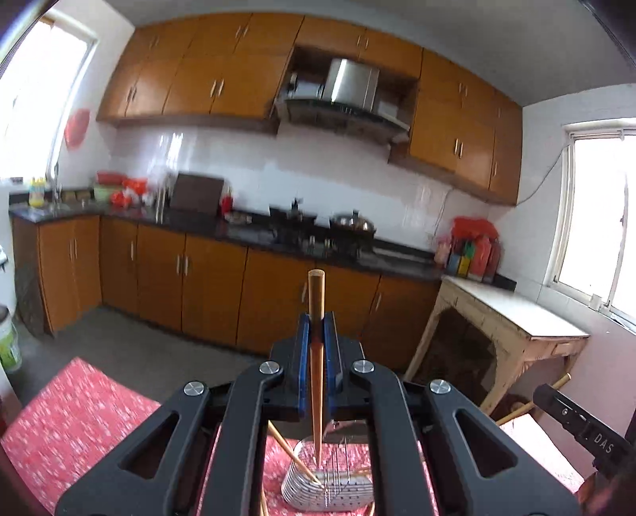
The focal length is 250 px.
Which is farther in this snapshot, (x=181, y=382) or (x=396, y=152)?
(x=396, y=152)

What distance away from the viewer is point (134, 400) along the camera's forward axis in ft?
0.994

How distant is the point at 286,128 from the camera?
1672mm

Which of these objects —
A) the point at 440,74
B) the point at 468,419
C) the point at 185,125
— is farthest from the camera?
the point at 185,125

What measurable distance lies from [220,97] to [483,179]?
193.8 centimetres

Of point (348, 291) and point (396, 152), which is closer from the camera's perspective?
point (348, 291)

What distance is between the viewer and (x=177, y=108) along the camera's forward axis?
1.236 m

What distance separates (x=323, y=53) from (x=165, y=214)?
155.7cm

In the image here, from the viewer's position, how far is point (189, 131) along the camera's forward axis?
1620 millimetres

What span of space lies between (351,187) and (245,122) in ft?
2.990

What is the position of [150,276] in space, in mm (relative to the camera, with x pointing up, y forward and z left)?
(-119, 1280, 1047)

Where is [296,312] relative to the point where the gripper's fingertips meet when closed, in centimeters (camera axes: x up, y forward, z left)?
(-28.0, 125.3, 12.0)

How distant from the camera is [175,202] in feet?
5.396

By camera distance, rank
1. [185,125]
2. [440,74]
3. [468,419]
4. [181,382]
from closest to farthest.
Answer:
[468,419]
[181,382]
[440,74]
[185,125]

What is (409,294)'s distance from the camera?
54.91 inches

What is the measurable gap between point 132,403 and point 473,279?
2064mm

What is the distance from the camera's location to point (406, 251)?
190.6 centimetres

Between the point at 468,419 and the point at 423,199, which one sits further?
the point at 423,199

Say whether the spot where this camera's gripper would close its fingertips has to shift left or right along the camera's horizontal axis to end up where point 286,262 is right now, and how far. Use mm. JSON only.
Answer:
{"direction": "left", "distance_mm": 165}

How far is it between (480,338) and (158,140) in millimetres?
2946

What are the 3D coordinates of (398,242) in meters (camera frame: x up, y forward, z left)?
(0.122, 1.903, -0.651)

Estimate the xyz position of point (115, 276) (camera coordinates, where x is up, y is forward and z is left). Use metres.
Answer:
(-0.126, 1.269, 1.396)

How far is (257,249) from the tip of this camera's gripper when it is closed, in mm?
1199

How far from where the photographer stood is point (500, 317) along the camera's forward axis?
0.793 m

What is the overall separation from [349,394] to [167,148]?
2.237 m

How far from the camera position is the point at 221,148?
65.98 inches

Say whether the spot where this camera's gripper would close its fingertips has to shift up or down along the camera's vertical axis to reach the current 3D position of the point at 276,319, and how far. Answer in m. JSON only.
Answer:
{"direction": "down", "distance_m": 0.327}
